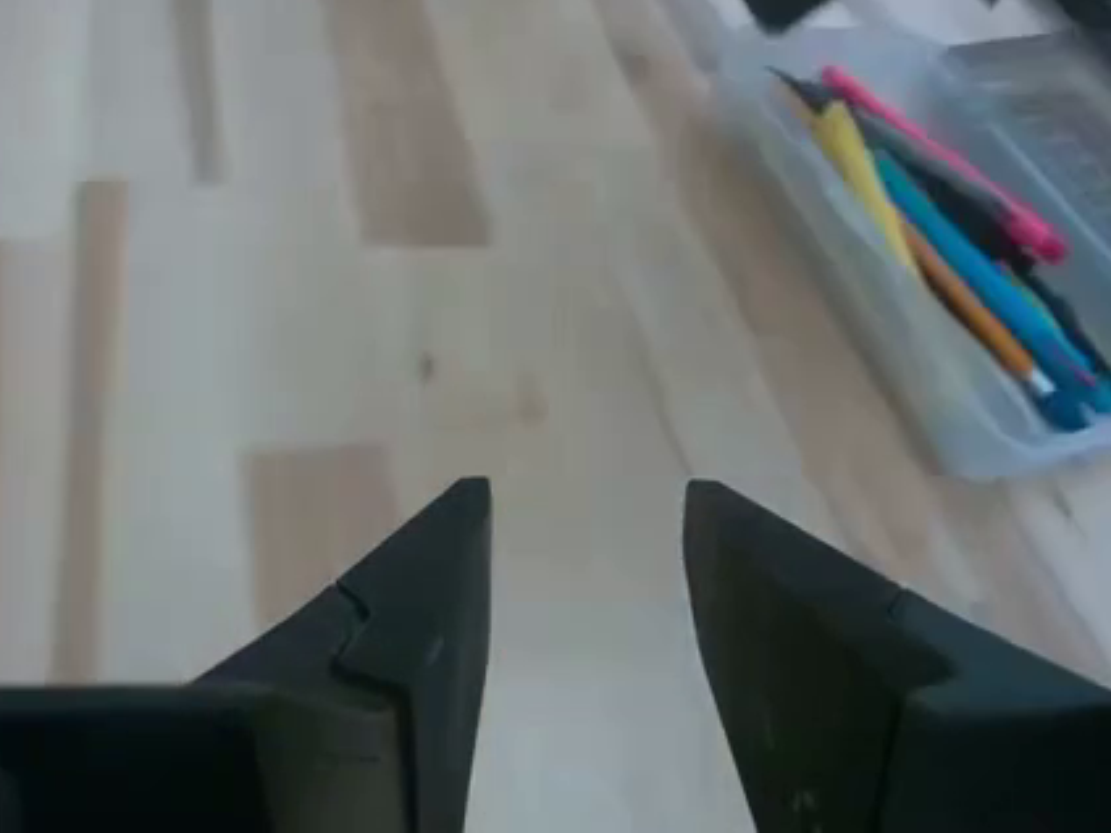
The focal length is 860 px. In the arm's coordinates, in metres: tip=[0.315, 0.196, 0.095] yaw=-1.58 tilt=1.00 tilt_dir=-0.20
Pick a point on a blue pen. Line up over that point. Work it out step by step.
Blue pen: at (1065, 363)
Spot straight below the gripper: (417, 717)
Gap right in the picture ≈ 0.237 m
Gap up in the picture ≈ 0.137 m
Picture right, in the arm's axes = (cos(yaw), sin(yaw)) = (cos(-1.58), sin(-1.58)) = (-0.009, -1.000)
Picture up, in the arm's axes = (-sin(yaw), cos(yaw)) = (1.000, -0.009)
Move = gap right × picture right + gap up × picture up = 0.237 × (-0.009, -1.000) + 0.137 × (1.000, -0.009) = (0.135, -0.238) m
Target = tip + move = (0.315, 0.196) + (0.135, -0.238) = (0.450, -0.042) m
Distance to move = √(0.135² + (-0.238)²) = 0.274 m
Lined up before moving (within 0.02 m)? 0.274 ≥ 0.02, so no
